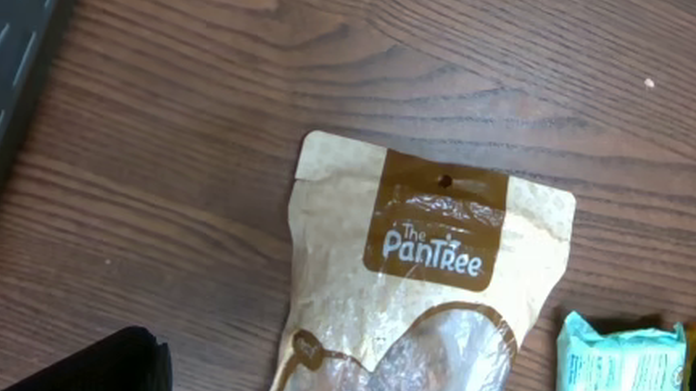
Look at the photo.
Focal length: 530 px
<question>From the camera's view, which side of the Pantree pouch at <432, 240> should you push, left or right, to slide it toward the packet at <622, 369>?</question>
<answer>left</answer>
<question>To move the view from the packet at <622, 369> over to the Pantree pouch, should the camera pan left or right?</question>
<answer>left</answer>
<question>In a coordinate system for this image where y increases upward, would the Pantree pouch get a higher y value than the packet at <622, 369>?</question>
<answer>yes</answer>
